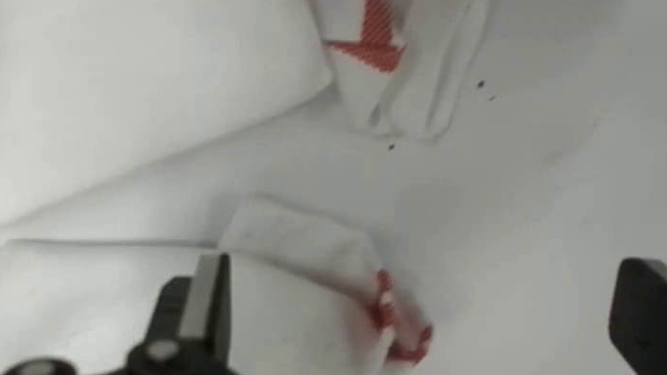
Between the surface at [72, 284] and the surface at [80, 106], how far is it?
around 7.6 centimeters
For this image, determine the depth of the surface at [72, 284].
around 27.3 centimeters
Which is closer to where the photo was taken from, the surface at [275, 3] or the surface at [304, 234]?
the surface at [275, 3]
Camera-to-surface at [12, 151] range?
around 24.0 centimeters
